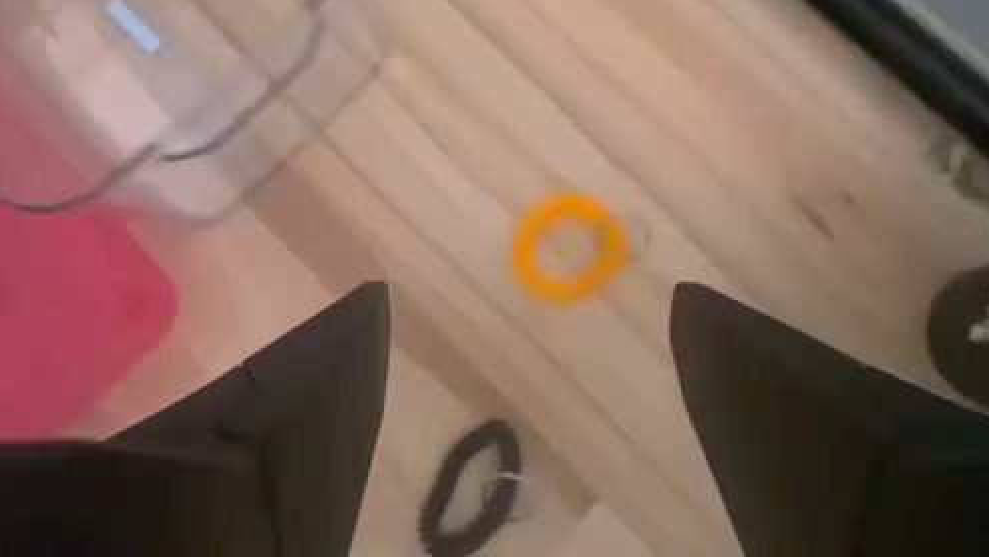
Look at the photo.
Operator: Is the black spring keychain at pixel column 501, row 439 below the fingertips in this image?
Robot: Yes.
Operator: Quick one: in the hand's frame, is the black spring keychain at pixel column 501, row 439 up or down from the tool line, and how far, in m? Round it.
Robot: Down by 0.15 m.
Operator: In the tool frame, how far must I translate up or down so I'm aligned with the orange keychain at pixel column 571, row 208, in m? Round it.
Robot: Down by 0.06 m.
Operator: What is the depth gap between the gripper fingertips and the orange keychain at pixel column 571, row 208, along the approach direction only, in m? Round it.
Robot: About 0.20 m.
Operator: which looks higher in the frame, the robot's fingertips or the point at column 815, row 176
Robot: The point at column 815, row 176.
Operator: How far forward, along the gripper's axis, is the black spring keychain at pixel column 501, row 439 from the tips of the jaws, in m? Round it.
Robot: About 0.14 m.
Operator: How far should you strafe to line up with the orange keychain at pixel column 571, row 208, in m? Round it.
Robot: Right by 0.04 m.
